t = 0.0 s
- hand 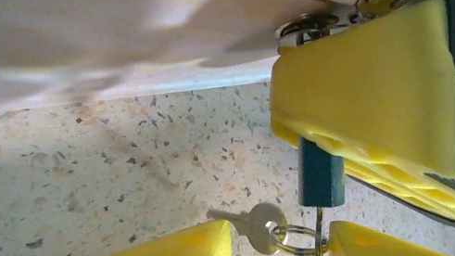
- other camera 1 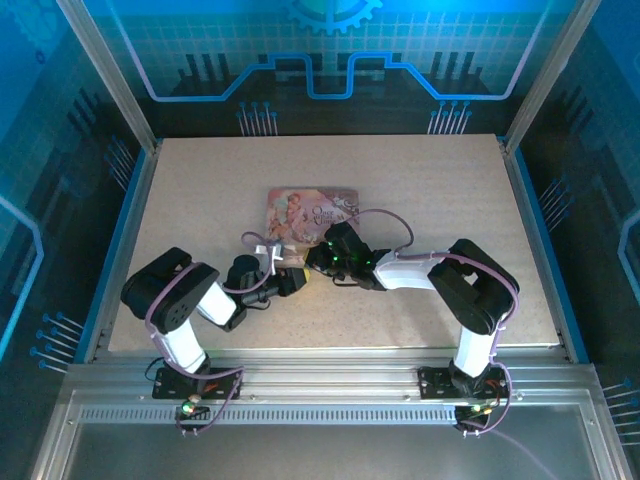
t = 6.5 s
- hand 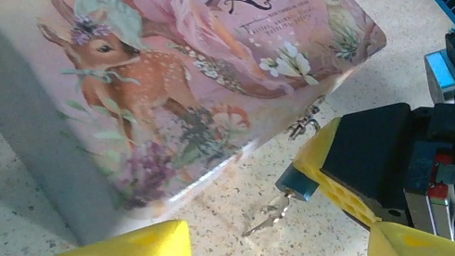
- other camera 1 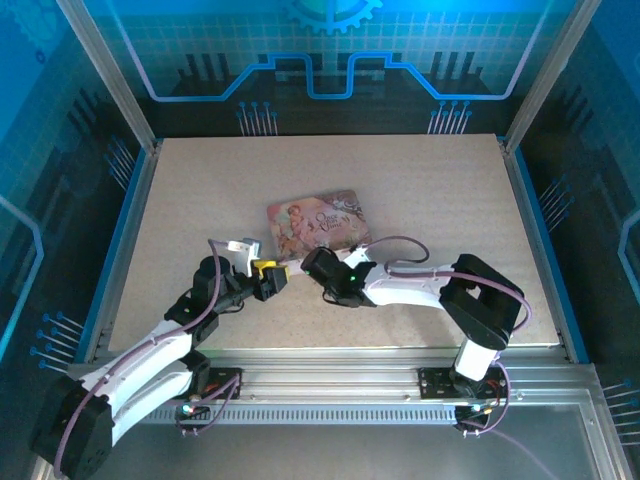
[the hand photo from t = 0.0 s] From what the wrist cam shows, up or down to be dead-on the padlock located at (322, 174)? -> up
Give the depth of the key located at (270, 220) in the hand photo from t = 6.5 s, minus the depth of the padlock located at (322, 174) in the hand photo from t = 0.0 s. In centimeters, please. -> 15.3cm
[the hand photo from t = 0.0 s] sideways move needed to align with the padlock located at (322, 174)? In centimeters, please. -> right: 1.0cm
